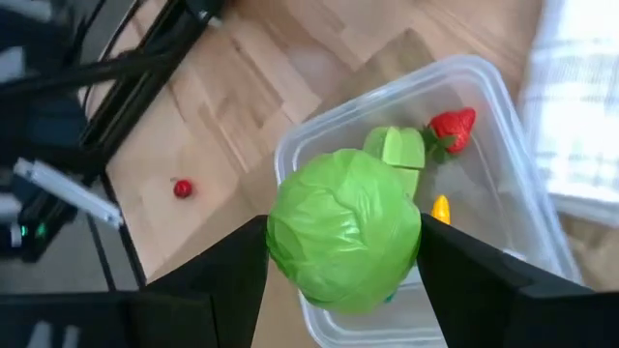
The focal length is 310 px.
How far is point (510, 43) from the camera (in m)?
0.243
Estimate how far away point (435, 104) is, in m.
0.228
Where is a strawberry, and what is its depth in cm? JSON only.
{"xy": [448, 130], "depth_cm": 22.4}
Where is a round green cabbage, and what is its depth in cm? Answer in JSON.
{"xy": [344, 218], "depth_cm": 8.9}
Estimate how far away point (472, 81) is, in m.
0.194
